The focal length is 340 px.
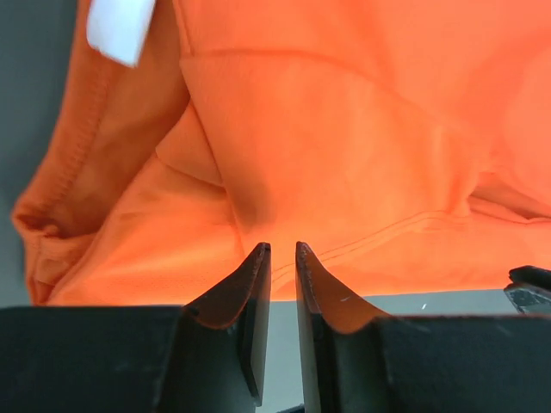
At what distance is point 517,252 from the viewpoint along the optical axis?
343mm

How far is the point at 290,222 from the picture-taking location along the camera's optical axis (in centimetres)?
16.7

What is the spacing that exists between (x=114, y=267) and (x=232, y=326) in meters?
0.11

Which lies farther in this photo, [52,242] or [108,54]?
[52,242]

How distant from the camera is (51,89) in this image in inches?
4.38

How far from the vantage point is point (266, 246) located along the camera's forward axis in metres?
0.14

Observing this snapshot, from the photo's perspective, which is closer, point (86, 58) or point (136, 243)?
point (86, 58)

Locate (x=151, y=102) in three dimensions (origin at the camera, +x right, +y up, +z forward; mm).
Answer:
(-47, 38, 123)

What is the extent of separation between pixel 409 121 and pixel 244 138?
92 millimetres

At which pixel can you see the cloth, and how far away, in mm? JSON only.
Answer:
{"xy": [344, 146], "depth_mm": 151}

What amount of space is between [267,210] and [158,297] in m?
0.07

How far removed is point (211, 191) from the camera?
0.461ft

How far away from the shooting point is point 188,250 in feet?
0.51

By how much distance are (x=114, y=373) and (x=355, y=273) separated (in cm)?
22.2

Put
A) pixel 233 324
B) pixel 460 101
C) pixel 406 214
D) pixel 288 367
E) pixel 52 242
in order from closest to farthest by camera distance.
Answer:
pixel 233 324
pixel 52 242
pixel 460 101
pixel 406 214
pixel 288 367

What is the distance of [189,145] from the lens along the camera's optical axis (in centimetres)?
11.9

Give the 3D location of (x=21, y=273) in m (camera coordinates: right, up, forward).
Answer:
(-0.111, -0.028, 0.142)

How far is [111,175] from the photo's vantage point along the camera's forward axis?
0.429ft
